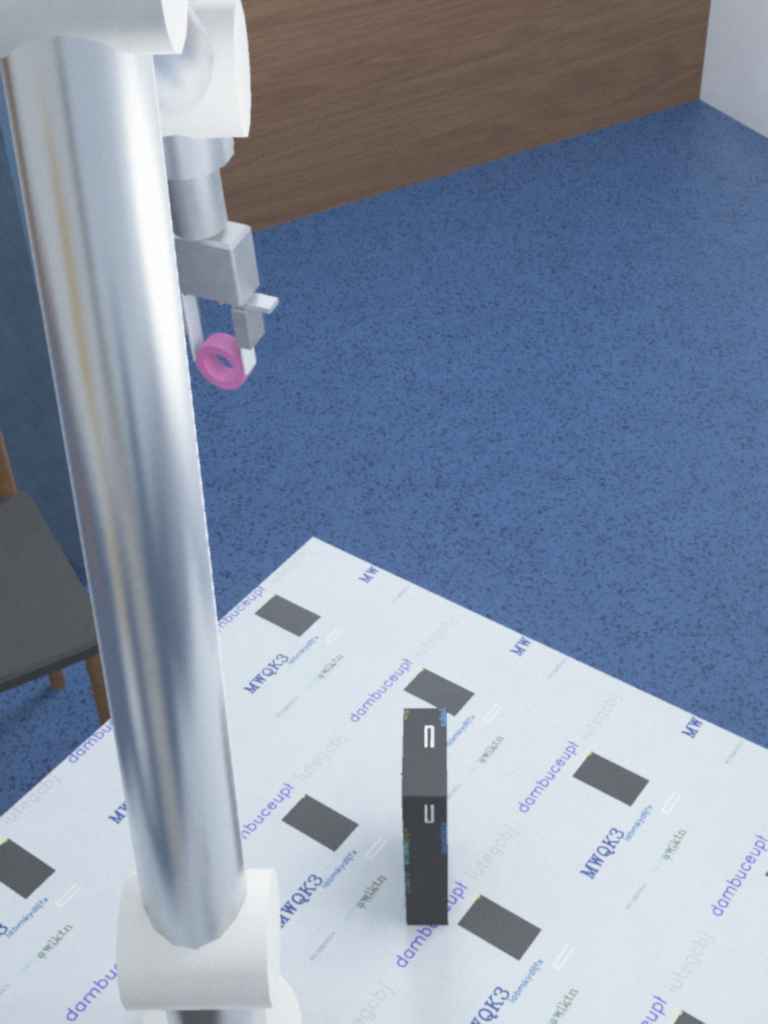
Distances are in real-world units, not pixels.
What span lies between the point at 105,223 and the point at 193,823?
1.382ft

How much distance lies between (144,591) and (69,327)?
17.2 cm

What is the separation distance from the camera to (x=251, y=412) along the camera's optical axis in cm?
326.3

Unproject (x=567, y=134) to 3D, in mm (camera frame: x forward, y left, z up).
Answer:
(4238, -541, 1113)

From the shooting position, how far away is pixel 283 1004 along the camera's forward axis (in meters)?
1.164

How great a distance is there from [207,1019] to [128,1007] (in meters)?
0.063

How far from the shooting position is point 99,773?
1.397m

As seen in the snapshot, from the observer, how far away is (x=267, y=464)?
10.227ft

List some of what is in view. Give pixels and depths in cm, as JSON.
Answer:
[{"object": "box", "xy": [425, 815], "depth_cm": 115.5}]

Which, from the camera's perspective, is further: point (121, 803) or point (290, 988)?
point (121, 803)

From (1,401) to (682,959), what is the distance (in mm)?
1866

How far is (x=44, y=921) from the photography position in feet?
4.172

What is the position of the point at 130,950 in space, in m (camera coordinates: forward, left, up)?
(1.025, 0.181, -0.313)

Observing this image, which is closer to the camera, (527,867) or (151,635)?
(151,635)

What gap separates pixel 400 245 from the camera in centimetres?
380.7

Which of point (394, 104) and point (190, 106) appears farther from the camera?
point (394, 104)

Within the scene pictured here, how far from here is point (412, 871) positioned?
3.951ft

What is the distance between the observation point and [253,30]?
3.553 metres
